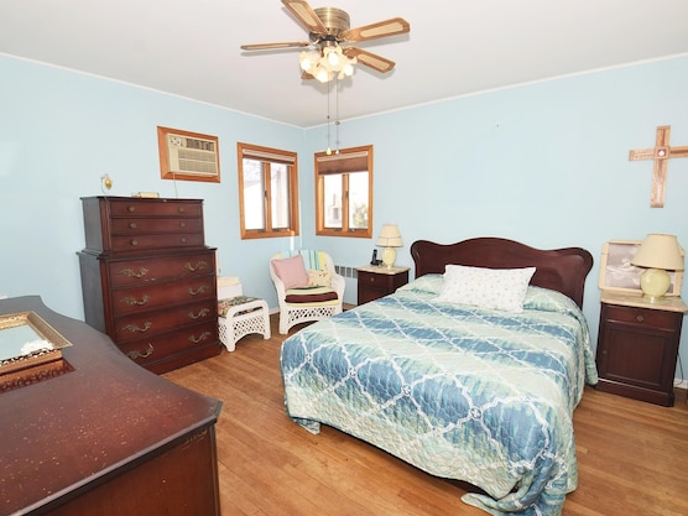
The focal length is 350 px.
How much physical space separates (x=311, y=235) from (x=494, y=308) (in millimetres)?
2891

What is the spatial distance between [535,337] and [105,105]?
13.0ft

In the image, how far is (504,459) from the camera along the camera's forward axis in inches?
62.2

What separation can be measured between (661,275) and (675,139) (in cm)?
106

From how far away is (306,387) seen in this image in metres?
2.26

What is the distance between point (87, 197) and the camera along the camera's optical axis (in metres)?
2.95

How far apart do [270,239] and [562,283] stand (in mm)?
3397

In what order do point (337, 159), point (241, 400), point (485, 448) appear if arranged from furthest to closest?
point (337, 159), point (241, 400), point (485, 448)

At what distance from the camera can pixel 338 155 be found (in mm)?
4637

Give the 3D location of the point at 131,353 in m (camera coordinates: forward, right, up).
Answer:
(2.91, -1.76, -0.79)

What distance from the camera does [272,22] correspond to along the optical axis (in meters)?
2.22

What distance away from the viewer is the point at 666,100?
2671 millimetres

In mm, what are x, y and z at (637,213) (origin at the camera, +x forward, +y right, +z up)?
(2843, 2421, 368)

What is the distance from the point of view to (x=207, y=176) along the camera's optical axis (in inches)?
154

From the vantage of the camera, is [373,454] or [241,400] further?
[241,400]

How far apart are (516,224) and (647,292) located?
114cm

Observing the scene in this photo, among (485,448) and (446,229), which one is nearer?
(485,448)

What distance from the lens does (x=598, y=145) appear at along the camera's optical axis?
295cm

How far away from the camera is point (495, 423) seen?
1589 mm

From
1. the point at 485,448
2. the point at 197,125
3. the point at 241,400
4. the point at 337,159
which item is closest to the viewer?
the point at 485,448

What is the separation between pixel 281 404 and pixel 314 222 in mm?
2885

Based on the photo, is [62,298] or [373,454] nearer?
[373,454]

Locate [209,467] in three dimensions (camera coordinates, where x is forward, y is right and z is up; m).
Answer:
(0.95, -0.36, -0.57)
